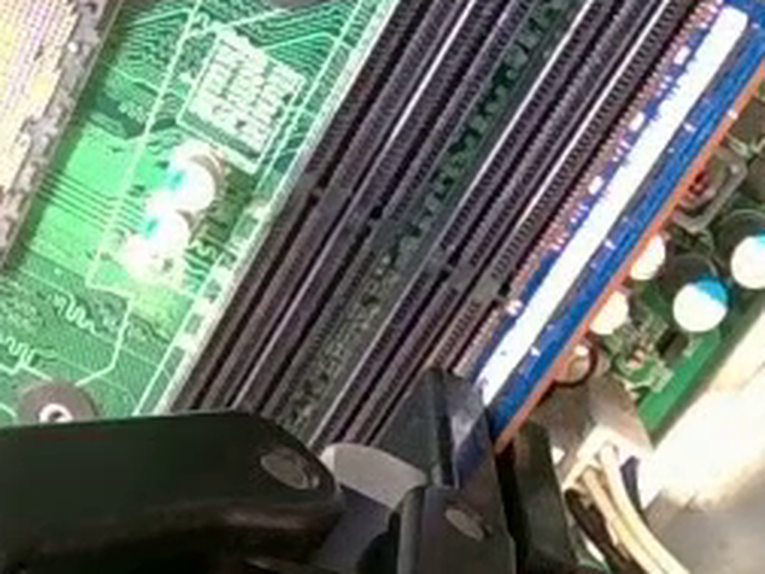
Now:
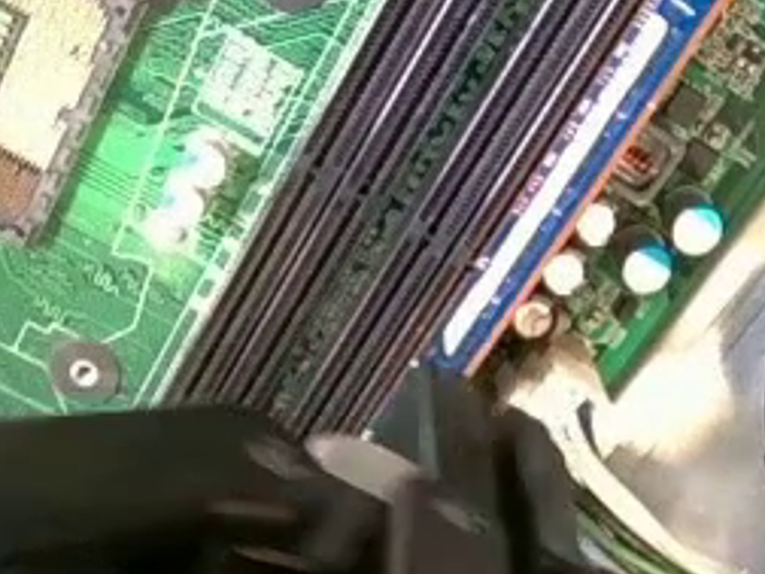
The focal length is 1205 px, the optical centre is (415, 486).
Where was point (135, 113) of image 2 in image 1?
[110, 125]
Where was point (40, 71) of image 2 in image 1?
[1, 76]
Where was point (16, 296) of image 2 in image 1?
out of view
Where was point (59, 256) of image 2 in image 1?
[25, 288]
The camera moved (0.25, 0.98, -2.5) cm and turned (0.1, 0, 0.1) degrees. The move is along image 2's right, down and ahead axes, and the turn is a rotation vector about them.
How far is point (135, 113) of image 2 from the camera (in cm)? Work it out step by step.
In image 1: (110, 125)
Lens distortion: small
With the camera's turn undone = (110, 125) rotated by (-0.1, 0, -0.1) degrees = (110, 128)
Shift in x = 110 − 135 = -25 px
Pixels from centre = 110 − 415 = -305 px
Depth = (focal length × move right − pixels from centre × move ahead) / shift = (1205 × 0.25 − (-305) × (-2.5)) / (-25) = (301.25 − 762.5) / (-25) = -461.25 / (-25) = 18.4 cm
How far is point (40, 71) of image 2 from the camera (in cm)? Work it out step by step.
In image 1: (1, 76)
Lens distortion: small
With the camera's turn undone = (1, 76) rotated by (-0.1, 0, -0.1) degrees = (1, 79)
Shift in x = 1 − 40 = -39 px
Pixels from centre = 1 − 415 = -414 px
Depth = (focal length × move right − pixels from centre × move ahead) / shift = (1205 × 0.25 − (-414) × (-2.5)) / (-39) = (301.25 − 1035) / (-39) = -733.75 / (-39) = 18.8 cm
